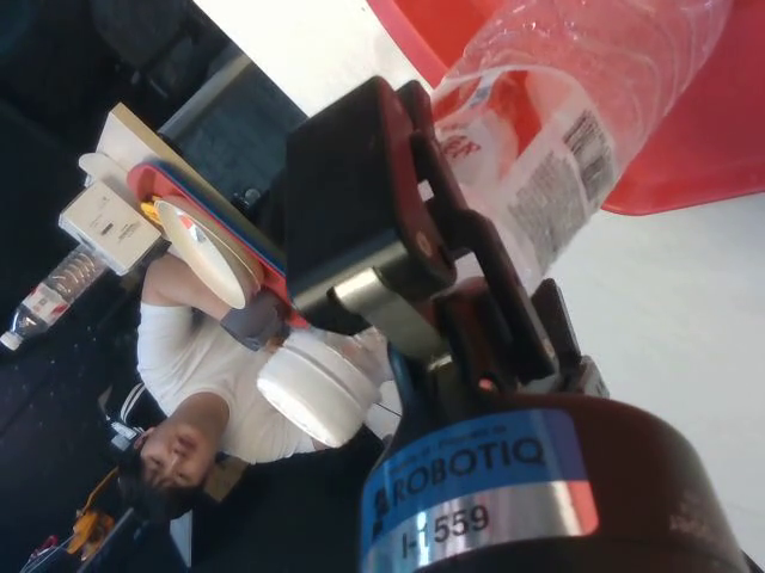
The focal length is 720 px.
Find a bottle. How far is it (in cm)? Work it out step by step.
Pixel: (80, 269)
Edges: (36, 287), (62, 313)
Size in pixels = √((62 − 36)² + (313 − 287)²) = 37 px
Real size ≈ 6.3 cm
Distance from the camera = focal length × real size / size in pixels = 720 × 6.3 / 37 = 122.6 cm
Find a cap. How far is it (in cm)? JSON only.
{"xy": [12, 340], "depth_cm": 130.4}
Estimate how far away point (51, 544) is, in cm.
314.5
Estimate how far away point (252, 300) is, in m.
1.279
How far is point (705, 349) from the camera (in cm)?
49.0
